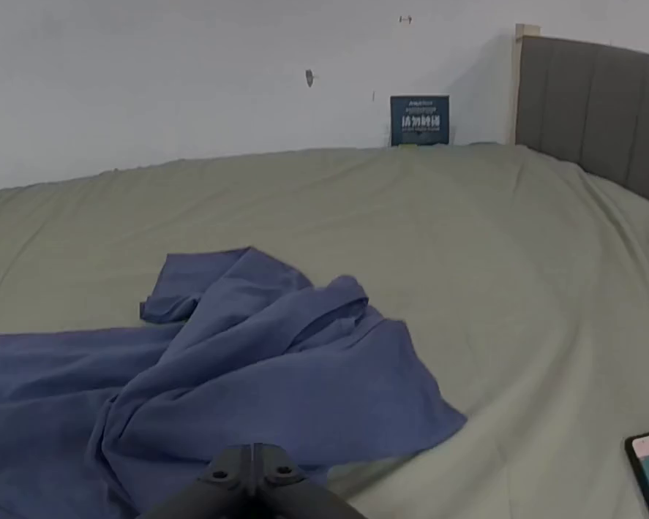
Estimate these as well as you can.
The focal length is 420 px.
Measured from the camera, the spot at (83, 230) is 0.660 metres away.
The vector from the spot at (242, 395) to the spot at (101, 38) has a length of 1.082 metres.
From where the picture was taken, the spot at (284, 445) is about 0.273 metres away.
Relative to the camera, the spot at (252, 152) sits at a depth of 1.134 metres.
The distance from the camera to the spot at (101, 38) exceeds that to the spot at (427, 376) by 0.566 metres.
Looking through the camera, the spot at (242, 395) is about 0.285 metres away.
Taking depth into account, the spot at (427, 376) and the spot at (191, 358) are 0.198 metres apart.
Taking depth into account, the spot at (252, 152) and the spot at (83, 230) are 0.584 metres apart.
